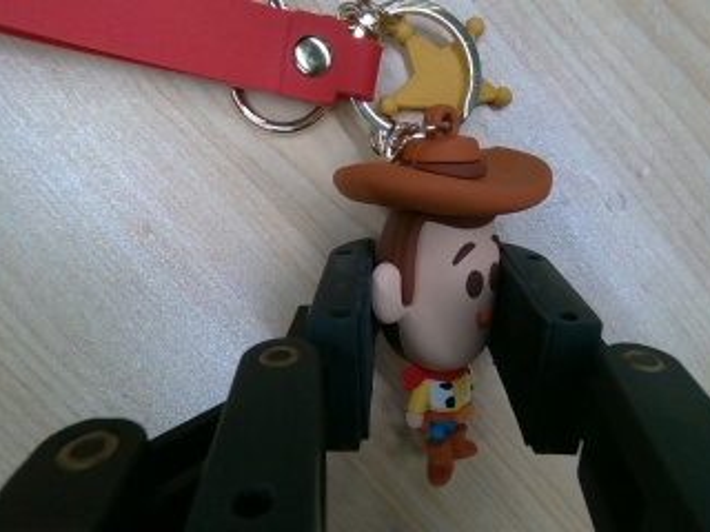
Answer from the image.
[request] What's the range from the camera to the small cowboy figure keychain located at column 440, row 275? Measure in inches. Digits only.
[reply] 3.3
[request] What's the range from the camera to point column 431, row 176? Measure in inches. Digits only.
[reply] 3.0
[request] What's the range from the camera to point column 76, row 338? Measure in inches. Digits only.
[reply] 4.3
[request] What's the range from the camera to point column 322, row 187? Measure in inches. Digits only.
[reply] 4.3
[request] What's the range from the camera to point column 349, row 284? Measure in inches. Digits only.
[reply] 3.1
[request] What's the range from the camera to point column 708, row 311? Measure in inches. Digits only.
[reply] 4.5
